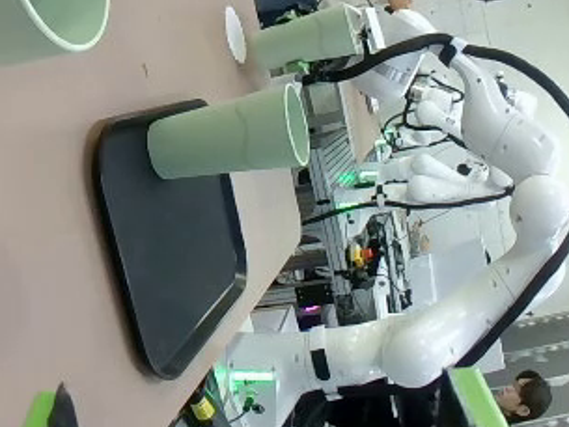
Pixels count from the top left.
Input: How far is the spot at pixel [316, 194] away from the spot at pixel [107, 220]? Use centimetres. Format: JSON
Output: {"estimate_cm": 203.6}
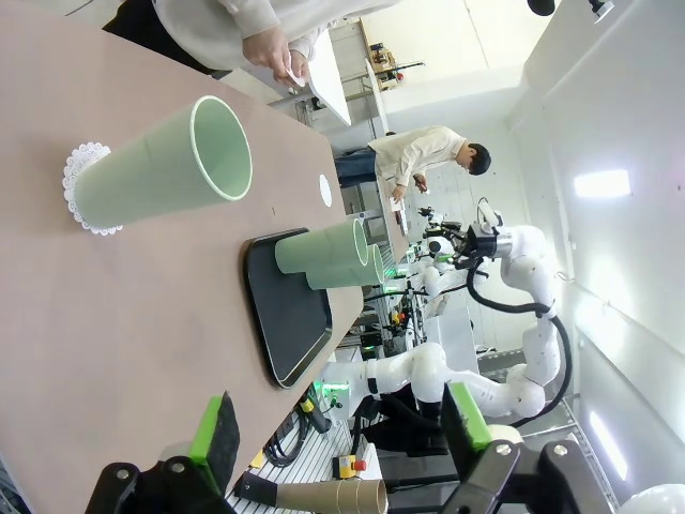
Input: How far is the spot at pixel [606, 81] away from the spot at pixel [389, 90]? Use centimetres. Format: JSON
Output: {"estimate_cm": 239.9}
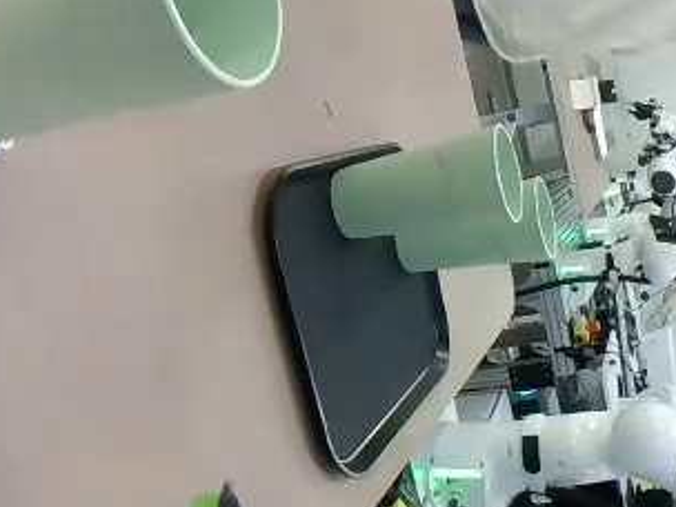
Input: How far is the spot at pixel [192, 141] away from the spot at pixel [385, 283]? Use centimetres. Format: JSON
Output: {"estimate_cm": 31.6}
